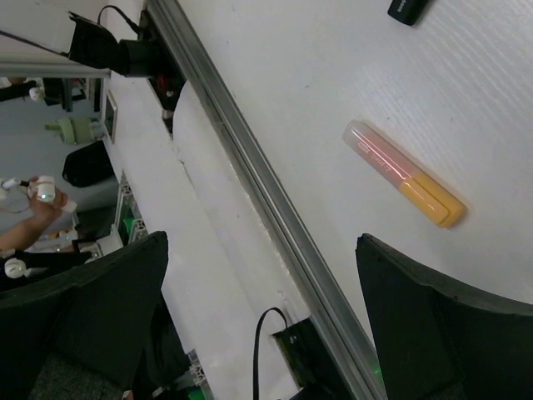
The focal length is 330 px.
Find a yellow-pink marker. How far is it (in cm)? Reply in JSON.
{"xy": [431, 199], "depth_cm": 24.2}
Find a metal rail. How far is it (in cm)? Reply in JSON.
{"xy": [339, 328], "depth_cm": 38.0}
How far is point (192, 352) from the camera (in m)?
0.80
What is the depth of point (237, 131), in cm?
46.1
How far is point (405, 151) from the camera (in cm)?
26.5
